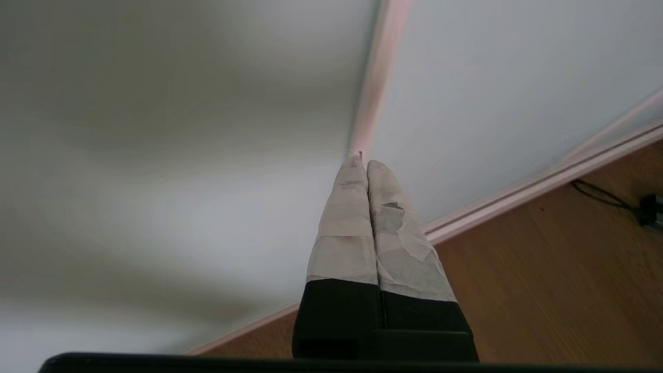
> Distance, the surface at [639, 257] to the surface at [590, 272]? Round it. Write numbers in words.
Six inches.
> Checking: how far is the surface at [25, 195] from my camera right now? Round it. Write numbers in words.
Six inches.
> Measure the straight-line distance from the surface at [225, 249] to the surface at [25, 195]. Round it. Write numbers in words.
Seven inches.
